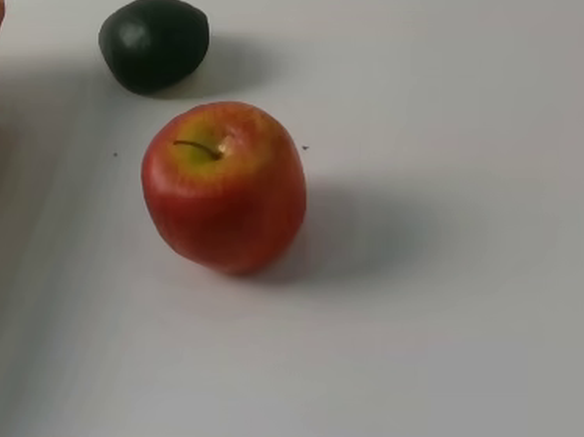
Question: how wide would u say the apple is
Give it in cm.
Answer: The apple is roughly 7.5 cm across.

